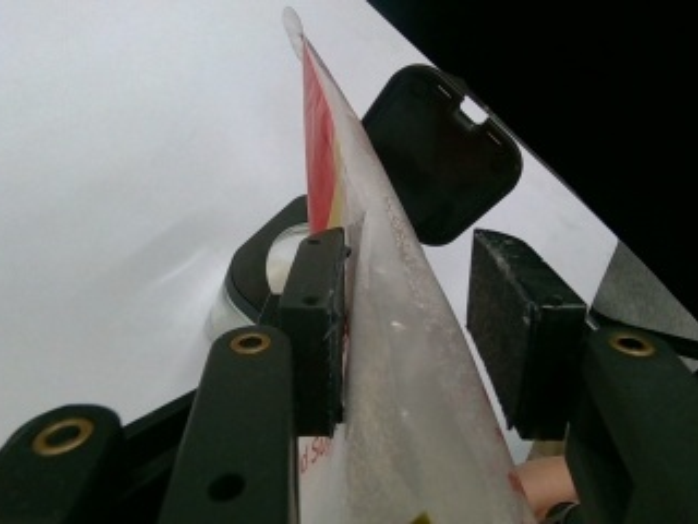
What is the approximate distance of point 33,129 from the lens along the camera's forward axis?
0.286 metres

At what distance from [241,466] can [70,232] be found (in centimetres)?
26.4

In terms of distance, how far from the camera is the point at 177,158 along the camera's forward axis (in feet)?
1.033

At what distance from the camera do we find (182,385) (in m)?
0.259

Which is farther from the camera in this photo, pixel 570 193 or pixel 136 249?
pixel 570 193

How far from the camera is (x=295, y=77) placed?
0.386 metres

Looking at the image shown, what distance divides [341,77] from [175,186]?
182mm

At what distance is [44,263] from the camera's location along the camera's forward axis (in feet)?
0.846

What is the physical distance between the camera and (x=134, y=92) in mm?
323

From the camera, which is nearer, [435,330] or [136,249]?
[435,330]

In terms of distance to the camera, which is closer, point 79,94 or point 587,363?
point 587,363

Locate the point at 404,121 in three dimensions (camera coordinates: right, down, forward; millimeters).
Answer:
(25, -63, 212)

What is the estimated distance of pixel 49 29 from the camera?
31.8 cm

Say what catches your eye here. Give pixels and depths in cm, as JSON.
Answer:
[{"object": "jar", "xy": [256, 263], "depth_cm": 21.5}, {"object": "bag", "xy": [391, 328], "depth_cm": 8.5}]

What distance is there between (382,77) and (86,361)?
329 mm

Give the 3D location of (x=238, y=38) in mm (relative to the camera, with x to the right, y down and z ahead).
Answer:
(-88, -179, 380)

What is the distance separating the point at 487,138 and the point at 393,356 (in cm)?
14.6

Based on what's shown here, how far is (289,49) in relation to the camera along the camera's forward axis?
396 mm
